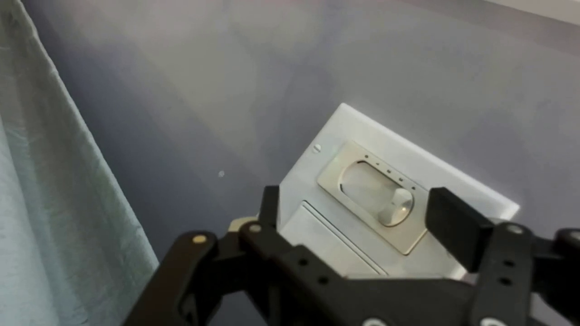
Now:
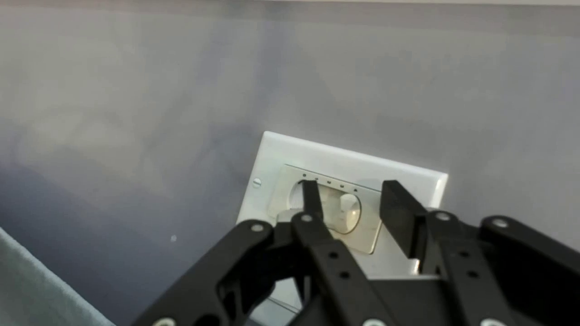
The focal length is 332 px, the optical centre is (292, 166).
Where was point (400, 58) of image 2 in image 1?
[512, 70]
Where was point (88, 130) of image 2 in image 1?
[180, 53]
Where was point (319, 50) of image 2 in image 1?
[426, 38]
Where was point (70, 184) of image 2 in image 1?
[149, 97]
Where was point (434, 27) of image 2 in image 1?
[564, 48]
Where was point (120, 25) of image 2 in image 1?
out of view
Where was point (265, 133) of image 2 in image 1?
[342, 104]
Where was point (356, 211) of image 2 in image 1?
[406, 207]
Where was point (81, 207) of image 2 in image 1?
[152, 120]
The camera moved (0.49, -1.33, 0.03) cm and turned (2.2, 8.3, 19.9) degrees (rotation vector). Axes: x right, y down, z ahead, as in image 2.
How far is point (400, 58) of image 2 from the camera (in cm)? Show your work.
Same point in image 1: (512, 70)
Lens distortion: small
Corrected for the turn = (512, 70) rotated by (-2.2, -8.3, -19.9) degrees = (408, 34)
Shift in y = 34 - 58 = -24 px
Pixels from centre = 34 - 166 = -132 px
Depth = (focal length · move down - pixels from centre · move ahead) / shift = (332 · (-1.33) - (-132) · 0.03) / (-24) = (-441.56 - (-3.96)) / (-24) = -437.6 / (-24) = 18.2 cm
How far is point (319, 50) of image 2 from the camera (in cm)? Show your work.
Same point in image 1: (426, 38)
Lens distortion: small
Corrected for the turn = (426, 38) rotated by (-2.2, -8.3, -19.9) degrees = (326, 29)
Shift in y = 29 - 50 = -21 px
Pixels from centre = 29 - 166 = -137 px
Depth = (focal length · move down - pixels from centre · move ahead) / shift = (332 · (-1.33) - (-137) · 0.03) / (-21) = (-441.56 - (-4.11)) / (-21) = -437.45 / (-21) = 20.8 cm
